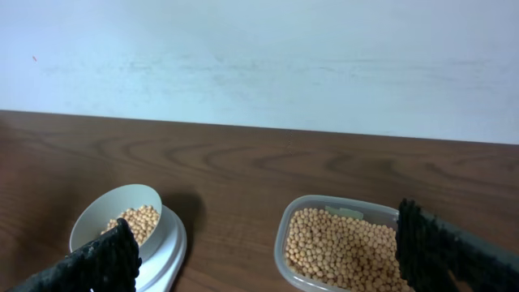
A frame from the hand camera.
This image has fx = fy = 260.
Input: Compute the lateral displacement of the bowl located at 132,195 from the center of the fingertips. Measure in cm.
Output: 19.0 centimetres left.
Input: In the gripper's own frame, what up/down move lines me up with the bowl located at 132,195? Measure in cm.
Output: 16.4 centimetres down.
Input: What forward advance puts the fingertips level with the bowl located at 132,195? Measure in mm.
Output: Roughly 255 millimetres.
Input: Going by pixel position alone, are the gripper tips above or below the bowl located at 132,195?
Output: Below.
